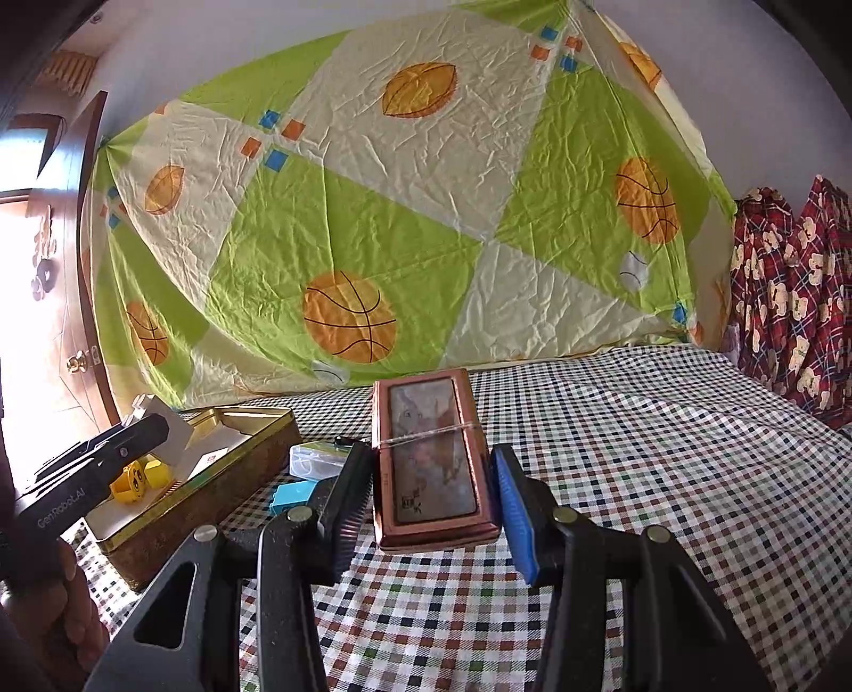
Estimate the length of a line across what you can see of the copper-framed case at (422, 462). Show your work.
Physical size: about 4.0 cm
Endpoints: (376, 470), (488, 453)
Size in the image = sqrt((488 - 376)^2 + (470 - 453)^2) = 113 px
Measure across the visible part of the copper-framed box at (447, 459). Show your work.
Physical size: about 4.0 cm
Endpoints: (375, 470), (488, 453)
Size in the image = sqrt((488 - 375)^2 + (470 - 453)^2) = 114 px
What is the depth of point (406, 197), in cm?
45.3
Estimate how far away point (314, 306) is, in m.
0.51
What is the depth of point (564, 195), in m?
0.43
